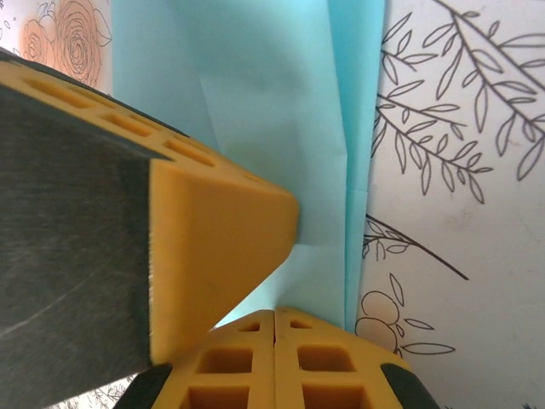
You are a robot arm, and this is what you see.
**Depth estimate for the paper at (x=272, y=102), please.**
0.083m

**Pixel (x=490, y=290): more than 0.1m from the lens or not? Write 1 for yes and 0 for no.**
0

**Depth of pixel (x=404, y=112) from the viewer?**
0.066m

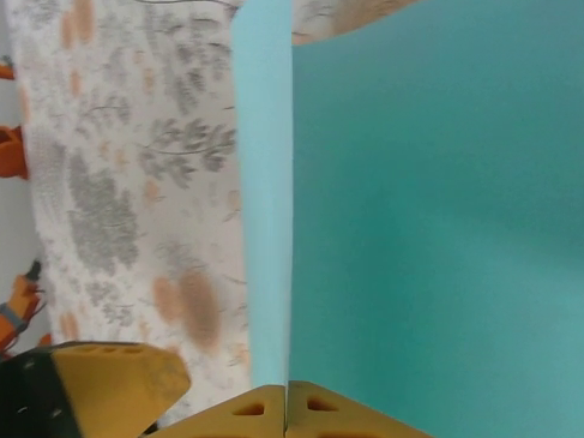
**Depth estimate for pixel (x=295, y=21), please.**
0.169m

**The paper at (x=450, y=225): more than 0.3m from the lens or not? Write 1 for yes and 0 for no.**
0

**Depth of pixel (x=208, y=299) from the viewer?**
0.248m

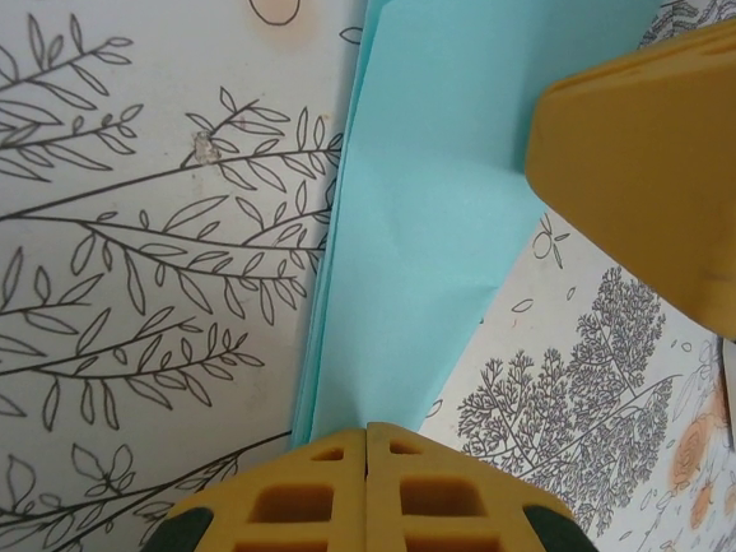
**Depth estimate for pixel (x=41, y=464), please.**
0.065m

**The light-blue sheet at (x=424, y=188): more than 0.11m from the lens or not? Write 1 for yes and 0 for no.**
0

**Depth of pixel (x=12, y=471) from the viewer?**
0.063m

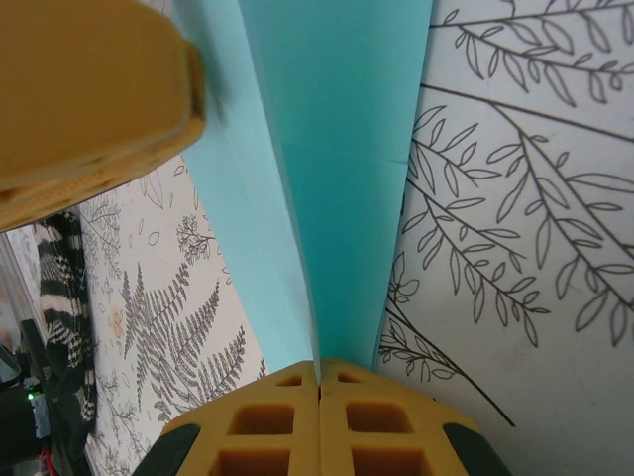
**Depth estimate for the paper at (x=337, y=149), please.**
0.080m

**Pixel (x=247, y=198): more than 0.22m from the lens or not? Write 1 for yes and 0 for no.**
0

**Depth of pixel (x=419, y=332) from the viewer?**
0.078m

